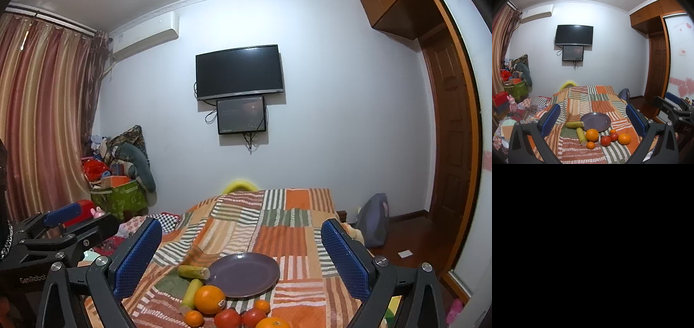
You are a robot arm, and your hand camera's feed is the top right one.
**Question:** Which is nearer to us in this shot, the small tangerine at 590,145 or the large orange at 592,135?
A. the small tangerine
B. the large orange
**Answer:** A

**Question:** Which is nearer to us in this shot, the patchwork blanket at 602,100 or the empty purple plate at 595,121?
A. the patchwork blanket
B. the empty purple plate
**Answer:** B

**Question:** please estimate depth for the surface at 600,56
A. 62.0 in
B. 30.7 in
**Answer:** A

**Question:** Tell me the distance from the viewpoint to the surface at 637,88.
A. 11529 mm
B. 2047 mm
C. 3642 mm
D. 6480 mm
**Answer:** B

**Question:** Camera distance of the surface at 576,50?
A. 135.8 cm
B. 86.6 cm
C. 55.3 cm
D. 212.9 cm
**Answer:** A

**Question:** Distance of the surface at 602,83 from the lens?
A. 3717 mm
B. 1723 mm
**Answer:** B

